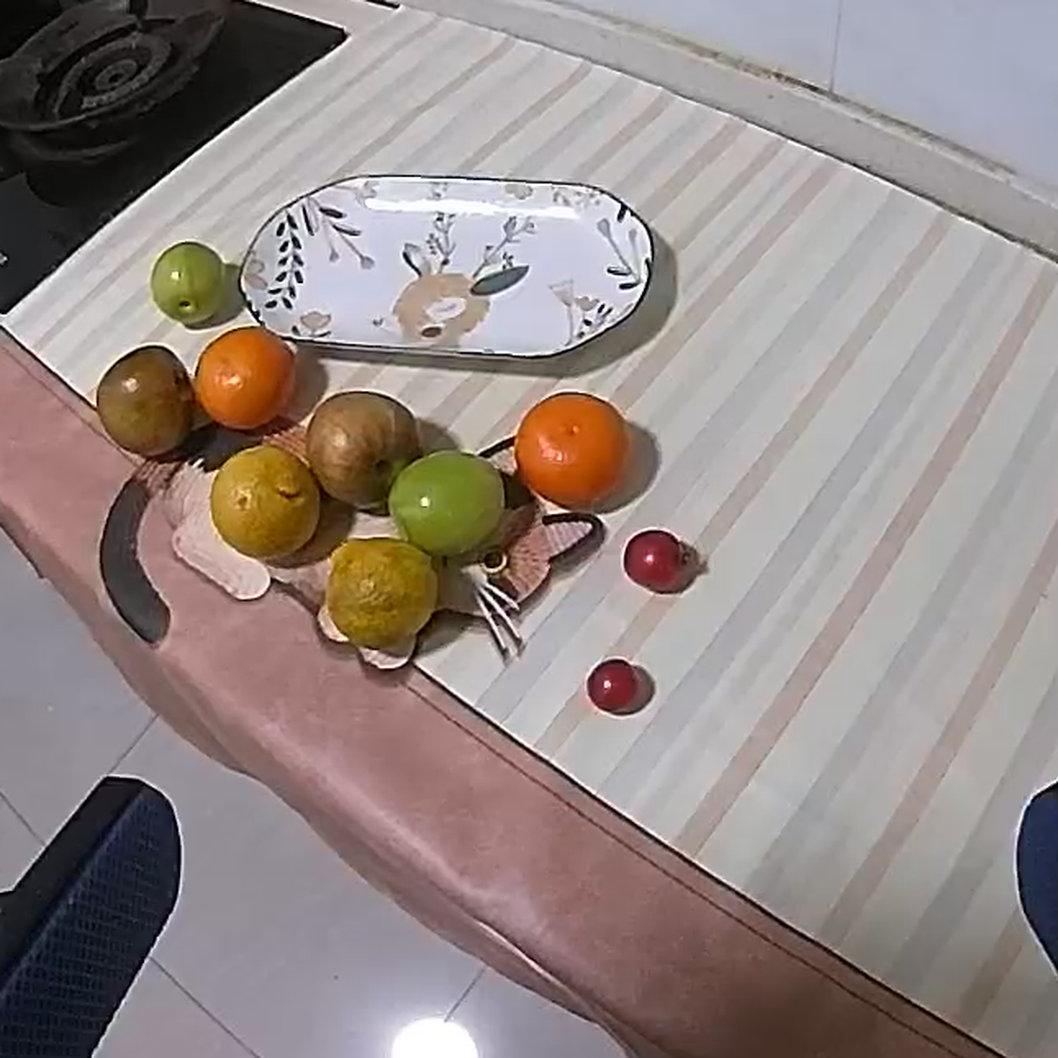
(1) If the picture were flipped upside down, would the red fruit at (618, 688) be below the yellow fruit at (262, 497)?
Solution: no
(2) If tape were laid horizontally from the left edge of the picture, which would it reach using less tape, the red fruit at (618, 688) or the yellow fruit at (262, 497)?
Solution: the yellow fruit
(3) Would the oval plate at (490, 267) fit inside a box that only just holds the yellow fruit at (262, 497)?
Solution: no
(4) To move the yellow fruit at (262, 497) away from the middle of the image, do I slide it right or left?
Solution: left
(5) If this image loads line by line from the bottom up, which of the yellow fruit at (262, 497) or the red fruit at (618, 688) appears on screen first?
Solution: the red fruit
